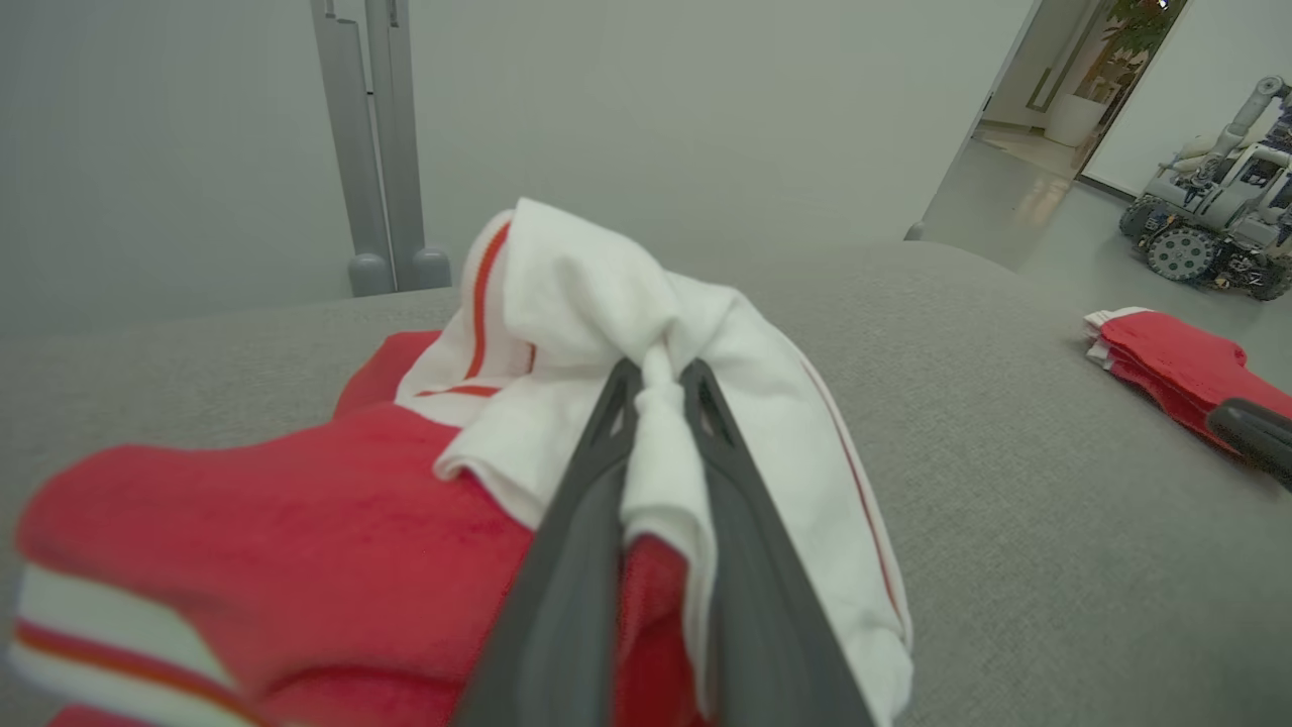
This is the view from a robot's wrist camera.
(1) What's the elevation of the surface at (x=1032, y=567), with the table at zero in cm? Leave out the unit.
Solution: 0.0
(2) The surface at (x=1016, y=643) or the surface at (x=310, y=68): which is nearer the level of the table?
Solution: surface at (x=1016, y=643)
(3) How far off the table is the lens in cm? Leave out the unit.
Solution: 16.3
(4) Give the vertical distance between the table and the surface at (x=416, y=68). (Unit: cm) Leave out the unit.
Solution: 3.9
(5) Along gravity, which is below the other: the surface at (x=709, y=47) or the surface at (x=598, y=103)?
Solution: surface at (x=598, y=103)
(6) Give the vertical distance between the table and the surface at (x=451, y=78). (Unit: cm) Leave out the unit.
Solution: 3.4
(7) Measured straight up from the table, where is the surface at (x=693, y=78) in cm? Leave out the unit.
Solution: 7.2
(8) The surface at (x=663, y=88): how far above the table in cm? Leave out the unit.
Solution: 5.6
